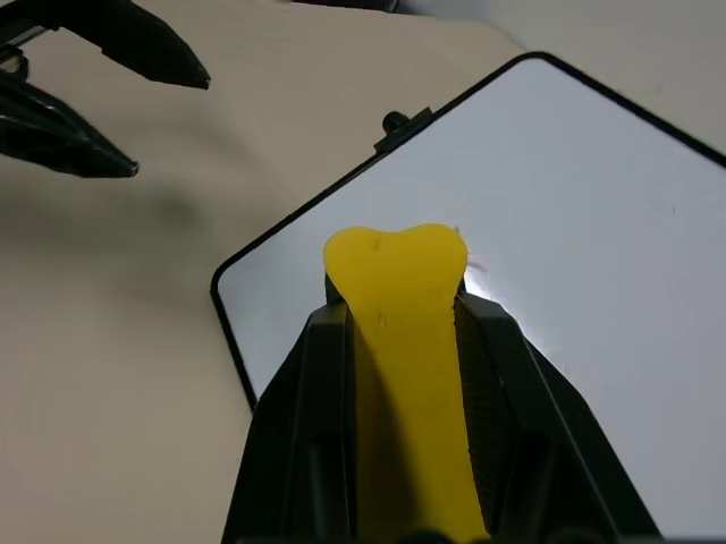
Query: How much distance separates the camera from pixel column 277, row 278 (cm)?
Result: ~21.5 cm
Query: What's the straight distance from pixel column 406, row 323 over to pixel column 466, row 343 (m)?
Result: ~0.015 m
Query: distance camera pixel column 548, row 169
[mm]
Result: ~189 mm
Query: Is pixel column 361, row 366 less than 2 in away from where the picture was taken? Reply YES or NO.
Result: NO
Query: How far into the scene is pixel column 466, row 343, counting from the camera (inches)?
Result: ~3.5 in
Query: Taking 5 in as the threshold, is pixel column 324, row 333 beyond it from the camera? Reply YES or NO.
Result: NO
